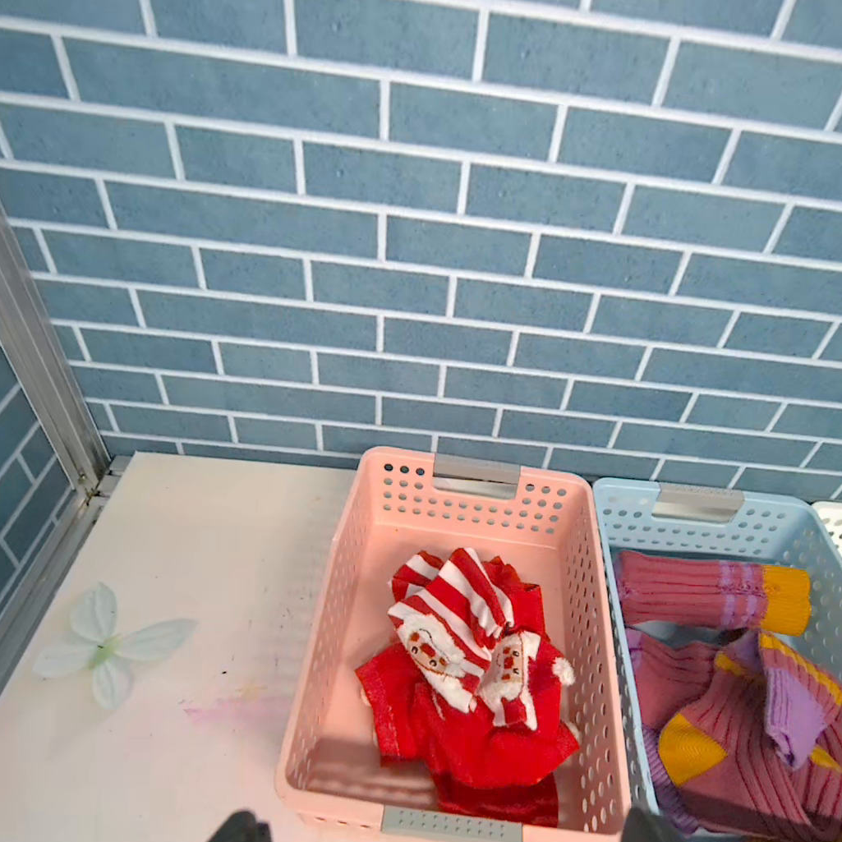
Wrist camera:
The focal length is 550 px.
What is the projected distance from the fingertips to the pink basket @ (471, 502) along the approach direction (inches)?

16.2

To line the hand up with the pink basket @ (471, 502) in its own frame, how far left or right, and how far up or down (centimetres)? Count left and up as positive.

(-2.2, -15.6)

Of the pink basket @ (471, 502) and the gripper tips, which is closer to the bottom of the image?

the gripper tips

